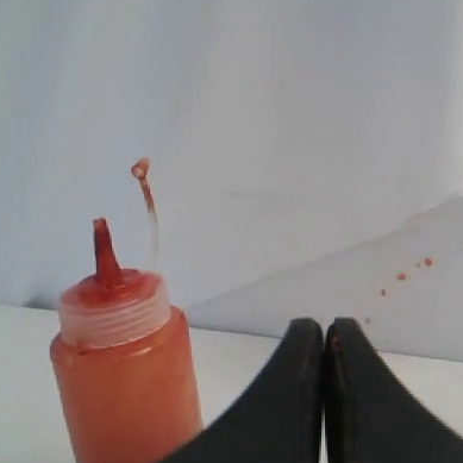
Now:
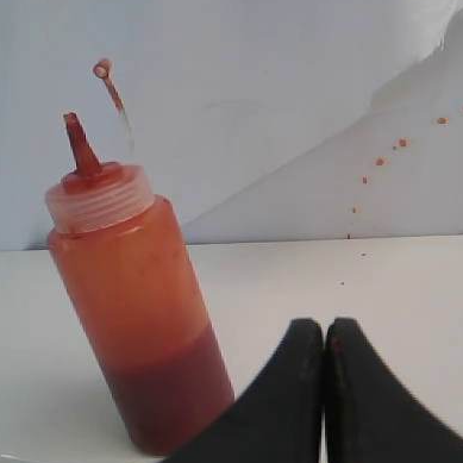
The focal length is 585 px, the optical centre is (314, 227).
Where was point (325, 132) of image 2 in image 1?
[350, 239]
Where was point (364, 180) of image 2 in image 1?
[383, 292]
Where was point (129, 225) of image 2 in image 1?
[140, 345]
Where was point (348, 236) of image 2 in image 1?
hidden
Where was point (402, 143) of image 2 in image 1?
[428, 262]
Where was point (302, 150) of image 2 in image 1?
[324, 253]
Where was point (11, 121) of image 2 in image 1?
[33, 178]
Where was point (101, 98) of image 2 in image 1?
[128, 170]
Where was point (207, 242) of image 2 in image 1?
[211, 326]
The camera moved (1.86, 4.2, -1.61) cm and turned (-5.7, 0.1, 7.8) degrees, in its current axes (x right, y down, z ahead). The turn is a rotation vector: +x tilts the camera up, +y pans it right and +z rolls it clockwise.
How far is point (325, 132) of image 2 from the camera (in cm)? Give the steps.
In image 1: (350, 239)
Lens distortion: small
Without the rotation = (350, 239) rotated by (5.7, -0.1, -7.8) degrees = (346, 176)
Disparity in y = 176 − 132 = 44 px
Pixels from centre = 176 − 227 = -51 px
Depth = (focal length × move down − pixels from centre × move ahead) / disparity = (585 × 4.2 − (-51) × (-1.61)) / 44 = (2457 − 82.11) / 44 = 2374.89 / 44 = 54.0 cm
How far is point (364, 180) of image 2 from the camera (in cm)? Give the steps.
In image 1: (383, 292)
Lens distortion: small
Without the rotation = (383, 292) rotated by (5.7, -0.1, -7.8) degrees = (386, 224)
Disparity in y = 224 − 180 = 44 px
Pixels from centre = 224 − 227 = -3 px
Depth = (focal length × move down − pixels from centre × move ahead) / disparity = (585 × 4.2 − (-3) × (-1.61)) / 44 = (2457 − 4.83) / 44 = 2452.17 / 44 = 55.7 cm
